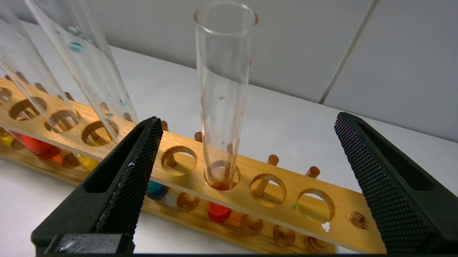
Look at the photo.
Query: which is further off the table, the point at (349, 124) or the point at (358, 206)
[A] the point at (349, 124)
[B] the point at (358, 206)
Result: [A]
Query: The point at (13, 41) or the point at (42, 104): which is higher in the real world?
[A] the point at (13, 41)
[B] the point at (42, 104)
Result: [A]
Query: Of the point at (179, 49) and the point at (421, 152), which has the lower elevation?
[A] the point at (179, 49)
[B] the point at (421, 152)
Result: [B]
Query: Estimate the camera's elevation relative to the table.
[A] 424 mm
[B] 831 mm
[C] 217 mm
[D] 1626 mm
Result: [C]
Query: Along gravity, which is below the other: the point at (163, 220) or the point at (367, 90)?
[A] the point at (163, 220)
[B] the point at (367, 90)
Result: [A]
